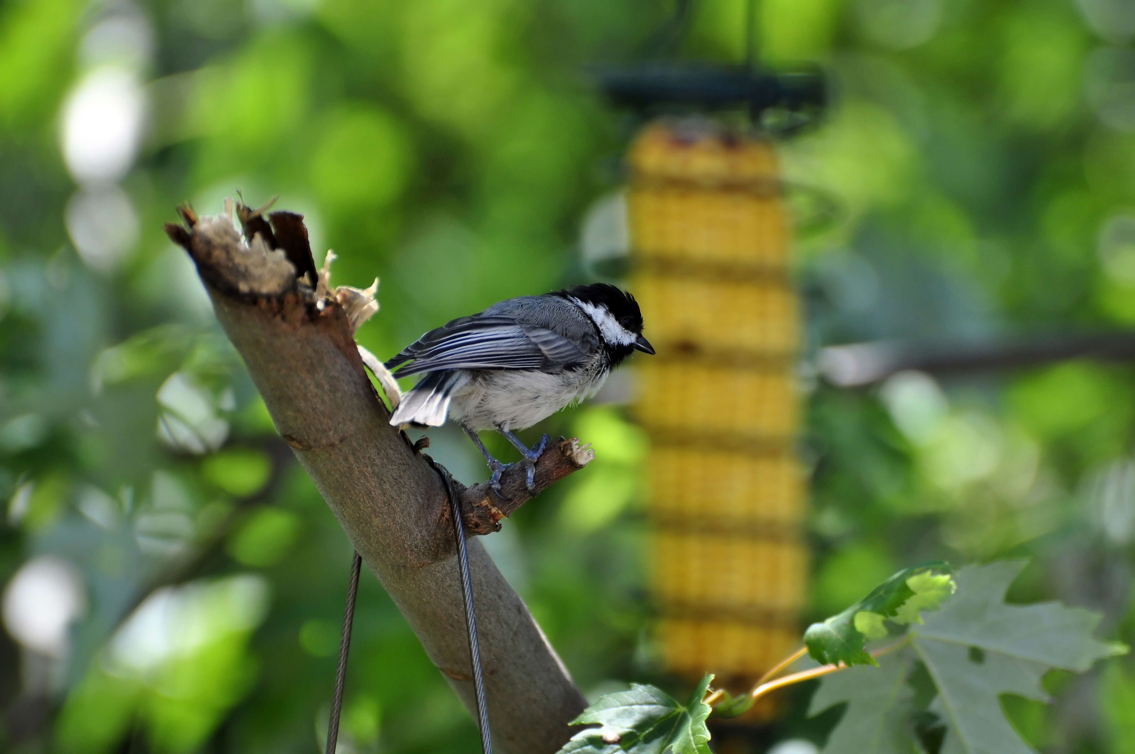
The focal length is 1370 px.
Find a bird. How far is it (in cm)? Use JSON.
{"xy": [519, 364], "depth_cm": 50.9}
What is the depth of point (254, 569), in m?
0.734
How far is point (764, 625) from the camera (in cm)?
68.9
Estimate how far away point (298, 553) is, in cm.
70.8
